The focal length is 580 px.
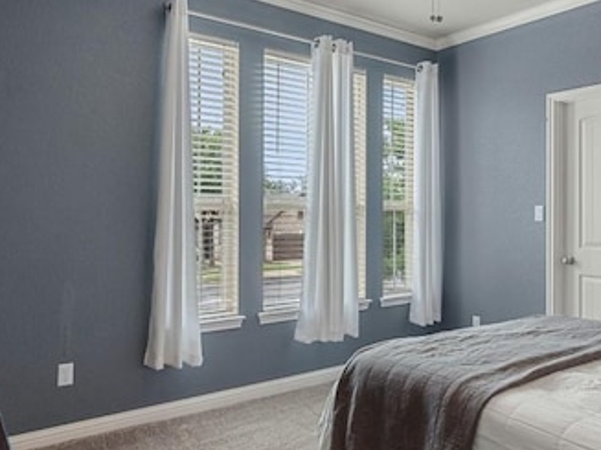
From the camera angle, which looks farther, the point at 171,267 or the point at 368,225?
the point at 368,225

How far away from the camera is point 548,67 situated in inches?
157

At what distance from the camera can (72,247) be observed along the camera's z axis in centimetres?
336

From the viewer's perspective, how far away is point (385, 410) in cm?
207

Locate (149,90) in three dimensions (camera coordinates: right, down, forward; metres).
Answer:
(-0.87, -0.80, 3.56)

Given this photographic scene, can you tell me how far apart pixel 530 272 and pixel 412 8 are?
2.15 meters

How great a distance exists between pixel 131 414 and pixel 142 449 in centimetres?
38

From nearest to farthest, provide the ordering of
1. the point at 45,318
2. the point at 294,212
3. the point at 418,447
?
the point at 418,447, the point at 45,318, the point at 294,212

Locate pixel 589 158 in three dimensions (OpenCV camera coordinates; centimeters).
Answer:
(204, -47, 385)

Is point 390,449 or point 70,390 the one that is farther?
point 70,390

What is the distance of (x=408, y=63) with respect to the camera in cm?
471

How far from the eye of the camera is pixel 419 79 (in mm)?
4642

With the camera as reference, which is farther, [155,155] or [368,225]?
[368,225]

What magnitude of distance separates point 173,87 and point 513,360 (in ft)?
8.12

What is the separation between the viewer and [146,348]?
11.7ft

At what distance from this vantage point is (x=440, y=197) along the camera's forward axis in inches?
188

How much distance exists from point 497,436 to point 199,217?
2.54 metres

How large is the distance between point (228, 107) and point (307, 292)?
1.36 metres

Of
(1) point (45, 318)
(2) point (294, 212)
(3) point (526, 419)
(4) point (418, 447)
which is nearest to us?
(3) point (526, 419)

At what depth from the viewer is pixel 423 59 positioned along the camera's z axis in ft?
15.8

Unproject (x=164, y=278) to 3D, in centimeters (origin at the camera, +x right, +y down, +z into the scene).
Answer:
(-77, 31, 348)

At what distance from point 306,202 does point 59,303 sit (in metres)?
1.65

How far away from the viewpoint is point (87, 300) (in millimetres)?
3402
